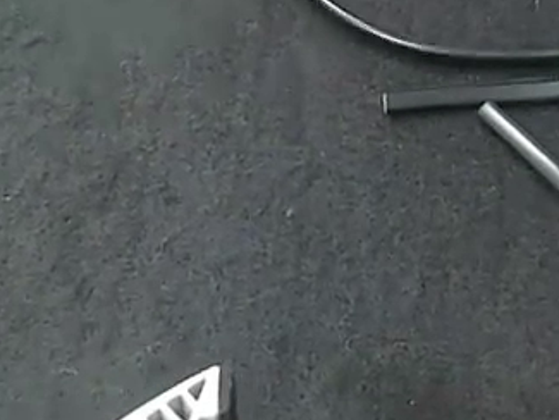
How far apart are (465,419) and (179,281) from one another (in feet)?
0.247

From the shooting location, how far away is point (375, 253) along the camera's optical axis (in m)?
0.188

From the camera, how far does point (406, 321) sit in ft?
0.586

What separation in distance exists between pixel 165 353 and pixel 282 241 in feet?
0.130

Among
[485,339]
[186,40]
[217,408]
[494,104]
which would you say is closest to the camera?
[217,408]

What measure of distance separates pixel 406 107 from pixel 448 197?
28 mm

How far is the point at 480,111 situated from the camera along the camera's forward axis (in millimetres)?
199

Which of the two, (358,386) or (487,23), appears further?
(487,23)

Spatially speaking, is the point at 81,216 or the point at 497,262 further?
the point at 81,216

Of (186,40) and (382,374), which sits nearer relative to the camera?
(382,374)

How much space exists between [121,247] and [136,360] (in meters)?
0.031

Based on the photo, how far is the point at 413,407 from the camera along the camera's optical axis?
169 mm

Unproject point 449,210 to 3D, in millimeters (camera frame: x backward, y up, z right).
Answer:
(-189, 0, 41)

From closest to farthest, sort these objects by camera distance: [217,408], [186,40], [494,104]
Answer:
[217,408]
[494,104]
[186,40]

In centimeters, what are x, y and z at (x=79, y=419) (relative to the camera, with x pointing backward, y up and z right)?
(-18.2, -4.9, -4.7)

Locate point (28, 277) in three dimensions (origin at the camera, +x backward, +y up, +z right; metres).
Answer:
(-0.203, -0.018, -0.066)

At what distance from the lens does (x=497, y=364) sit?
6.71 inches

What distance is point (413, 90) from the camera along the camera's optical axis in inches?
8.09

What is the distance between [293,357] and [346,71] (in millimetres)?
80

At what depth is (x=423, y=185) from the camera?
0.635 ft

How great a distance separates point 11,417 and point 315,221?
0.289 feet

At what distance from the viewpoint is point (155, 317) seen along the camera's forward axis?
7.51 inches

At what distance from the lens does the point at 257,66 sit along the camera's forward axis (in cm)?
22.0
